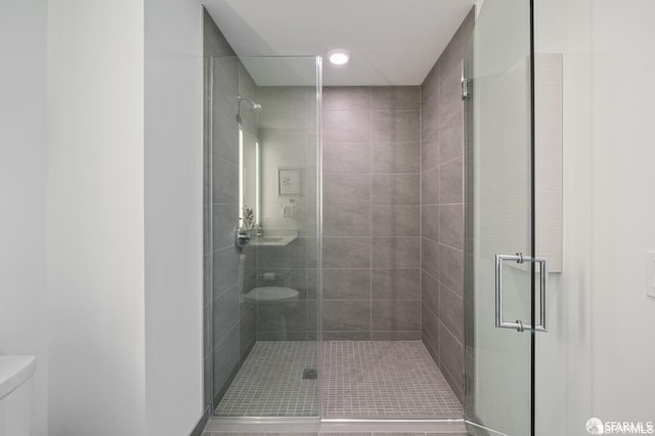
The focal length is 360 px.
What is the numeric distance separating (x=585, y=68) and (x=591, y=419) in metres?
1.12

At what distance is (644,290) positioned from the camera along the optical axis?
979mm

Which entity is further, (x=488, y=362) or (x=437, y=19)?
(x=437, y=19)

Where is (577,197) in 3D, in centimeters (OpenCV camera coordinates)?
(85, -7, 123)

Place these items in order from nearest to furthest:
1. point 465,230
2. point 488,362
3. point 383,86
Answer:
point 488,362
point 465,230
point 383,86

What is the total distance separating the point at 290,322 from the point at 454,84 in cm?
189

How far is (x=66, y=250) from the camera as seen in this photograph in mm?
1451

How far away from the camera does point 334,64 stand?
2.97 metres

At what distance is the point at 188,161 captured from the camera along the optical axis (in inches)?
75.7

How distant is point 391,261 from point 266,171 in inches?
72.1

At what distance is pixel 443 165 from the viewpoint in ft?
8.93

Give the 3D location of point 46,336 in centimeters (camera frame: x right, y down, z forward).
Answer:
(-113, 47, 145)

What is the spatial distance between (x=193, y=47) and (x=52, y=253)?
126cm

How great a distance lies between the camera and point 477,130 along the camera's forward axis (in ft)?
5.49

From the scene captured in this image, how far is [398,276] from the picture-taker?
3.49 m

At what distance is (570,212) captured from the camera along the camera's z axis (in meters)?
1.26

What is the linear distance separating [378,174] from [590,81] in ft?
7.73

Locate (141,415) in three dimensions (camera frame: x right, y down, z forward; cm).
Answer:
(-74, 79, 145)

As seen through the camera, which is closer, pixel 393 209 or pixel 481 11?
pixel 481 11

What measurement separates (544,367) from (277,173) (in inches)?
61.3

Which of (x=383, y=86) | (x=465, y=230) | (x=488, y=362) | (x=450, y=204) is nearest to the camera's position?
(x=488, y=362)

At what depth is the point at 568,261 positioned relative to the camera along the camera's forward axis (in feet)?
4.16

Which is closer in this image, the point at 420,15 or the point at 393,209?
the point at 420,15
